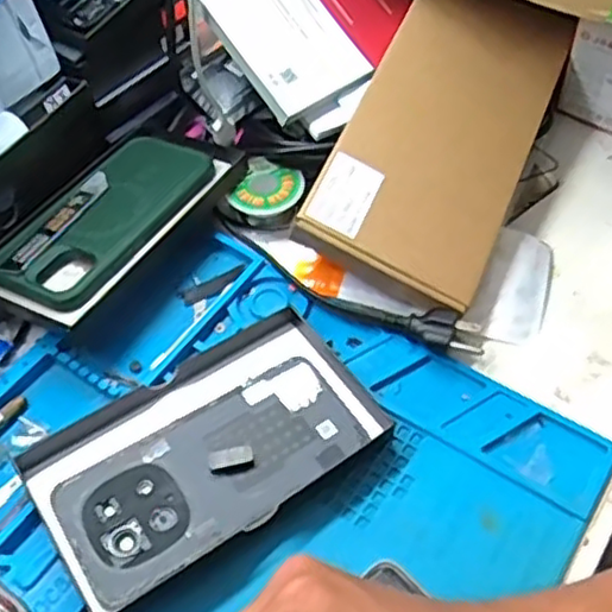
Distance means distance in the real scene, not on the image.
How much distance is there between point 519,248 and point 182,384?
0.766ft

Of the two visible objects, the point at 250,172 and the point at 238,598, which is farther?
the point at 250,172

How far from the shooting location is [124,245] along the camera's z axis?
472 mm

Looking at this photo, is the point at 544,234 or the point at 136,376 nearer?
the point at 136,376

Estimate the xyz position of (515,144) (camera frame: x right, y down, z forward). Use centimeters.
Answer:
(14.1, -10.9, 50.8)

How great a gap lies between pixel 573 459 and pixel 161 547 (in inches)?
8.75

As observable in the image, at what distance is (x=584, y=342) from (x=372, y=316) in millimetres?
130

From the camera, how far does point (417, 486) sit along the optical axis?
41.5 centimetres

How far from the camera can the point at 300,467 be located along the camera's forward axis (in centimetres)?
41.2

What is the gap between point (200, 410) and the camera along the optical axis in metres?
0.434

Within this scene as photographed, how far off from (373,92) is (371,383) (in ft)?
0.619

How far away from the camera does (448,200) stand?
1.587ft

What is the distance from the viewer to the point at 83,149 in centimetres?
52.3

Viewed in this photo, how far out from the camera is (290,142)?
0.524 metres

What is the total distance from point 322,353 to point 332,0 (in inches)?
10.42

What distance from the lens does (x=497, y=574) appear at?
38.2 centimetres

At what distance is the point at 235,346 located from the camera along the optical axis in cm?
46.4

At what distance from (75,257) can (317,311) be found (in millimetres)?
154

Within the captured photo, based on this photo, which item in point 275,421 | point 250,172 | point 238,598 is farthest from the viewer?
point 250,172

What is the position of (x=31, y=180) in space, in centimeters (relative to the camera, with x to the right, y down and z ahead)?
(-17.7, -8.2, 50.0)

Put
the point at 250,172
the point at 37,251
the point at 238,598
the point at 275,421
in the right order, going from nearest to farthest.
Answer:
the point at 238,598, the point at 275,421, the point at 37,251, the point at 250,172

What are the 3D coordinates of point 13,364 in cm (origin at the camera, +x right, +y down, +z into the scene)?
(-17.4, 3.5, 46.7)

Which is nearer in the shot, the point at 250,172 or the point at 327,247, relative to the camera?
the point at 327,247
